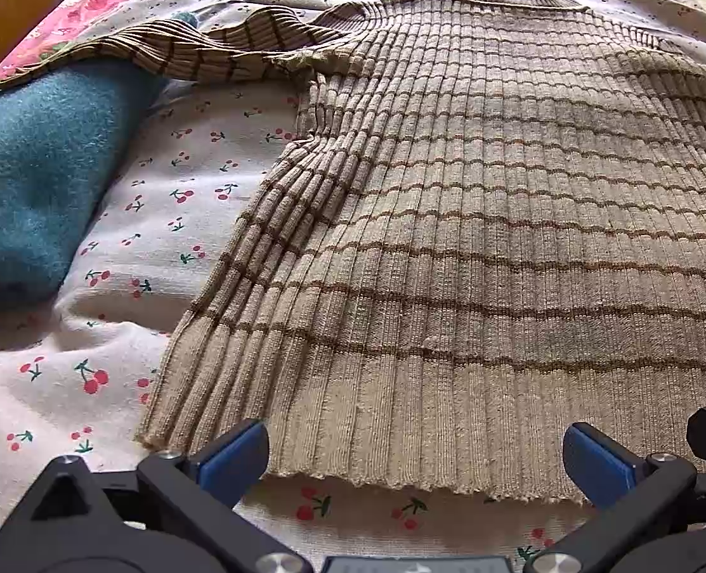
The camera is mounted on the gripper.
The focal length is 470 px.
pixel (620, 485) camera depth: 0.087 meters
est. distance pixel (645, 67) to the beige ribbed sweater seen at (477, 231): 0.247 meters
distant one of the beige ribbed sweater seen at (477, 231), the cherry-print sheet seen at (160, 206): the cherry-print sheet
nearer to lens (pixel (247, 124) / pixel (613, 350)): pixel (613, 350)
